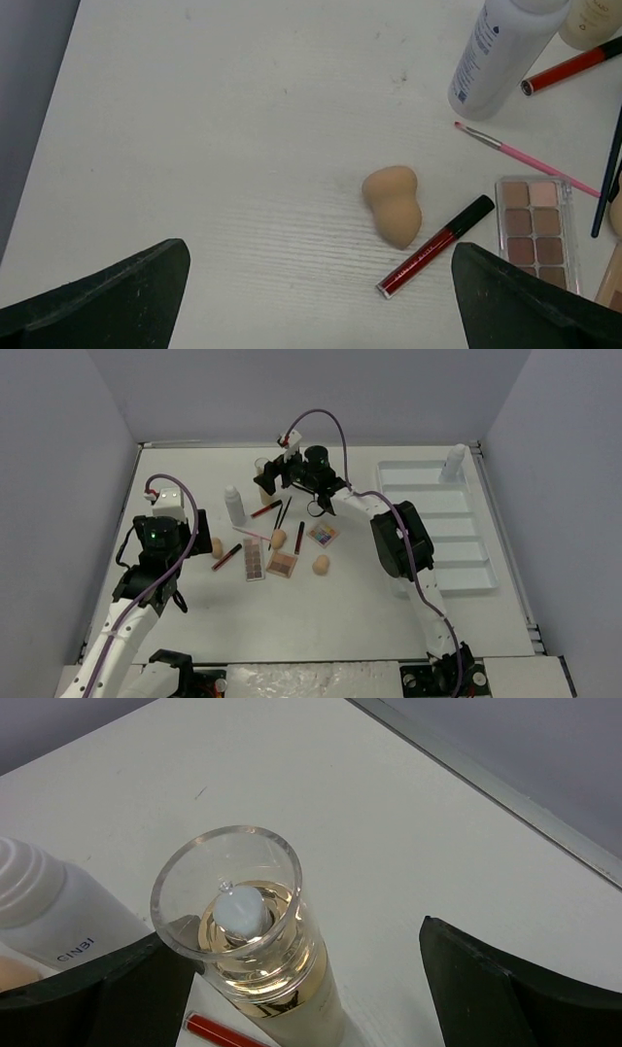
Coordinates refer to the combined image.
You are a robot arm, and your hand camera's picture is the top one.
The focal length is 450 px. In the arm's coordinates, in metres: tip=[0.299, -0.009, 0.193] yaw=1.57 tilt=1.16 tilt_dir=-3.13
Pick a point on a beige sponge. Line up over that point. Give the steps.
Beige sponge: at (391, 205)
Where the gripper would land: (335, 291)
Offset right in the image: about 0.039 m
Offset up in the image: about 0.055 m
Image right, in the arm's axes = (cos(yaw), sin(yaw)) = (cos(1.57), sin(1.57)) = (0.001, 1.000)
Image up, in the arm's axes = (-sin(yaw), cos(yaw)) = (-1.000, 0.001)
Move = offset right * image right + offset up * image up = 0.039 * (0.001, 1.000) + 0.055 * (-1.000, 0.001) = (-0.055, 0.039) m
New position = tip + move = (0.299, -0.009) + (-0.055, 0.039) = (0.244, 0.030) m
Distance to move = sqrt((-0.055)^2 + 0.039^2) = 0.067 m
Lined up to begin with (within 0.02 m)? 0.067 >= 0.02, so no
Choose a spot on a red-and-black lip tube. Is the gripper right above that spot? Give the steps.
Red-and-black lip tube: at (436, 246)
Where the gripper would land: (335, 291)
Offset right in the image: about 0.072 m
Offset up in the image: about 0.031 m
Image right, in the arm's axes = (cos(yaw), sin(yaw)) = (cos(1.57), sin(1.57)) = (0.001, 1.000)
Image up, in the arm's axes = (-sin(yaw), cos(yaw)) = (-1.000, 0.001)
Move = offset right * image right + offset up * image up = 0.072 * (0.001, 1.000) + 0.031 * (-1.000, 0.001) = (-0.031, 0.072) m
New position = tip + move = (0.299, -0.009) + (-0.031, 0.072) = (0.268, 0.063) m
Distance to move = sqrt((-0.031)^2 + 0.072^2) = 0.078 m
Lined up (within 0.02 m)? 0.078 >= 0.02, so no
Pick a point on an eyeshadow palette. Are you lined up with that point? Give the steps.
Eyeshadow palette: at (533, 234)
Where the gripper would land: (335, 291)
Offset right in the image: about 0.143 m
Offset up in the image: about 0.040 m
Image right, in the arm's axes = (cos(yaw), sin(yaw)) = (cos(1.57), sin(1.57)) = (0.001, 1.000)
Image up, in the arm's axes = (-sin(yaw), cos(yaw)) = (-1.000, 0.001)
Move = offset right * image right + offset up * image up = 0.143 * (0.001, 1.000) + 0.040 * (-1.000, 0.001) = (-0.040, 0.143) m
New position = tip + move = (0.299, -0.009) + (-0.040, 0.143) = (0.259, 0.134) m
Distance to move = sqrt((-0.040)^2 + 0.143^2) = 0.148 m
Lined up (within 0.02 m)? 0.148 >= 0.02, so no
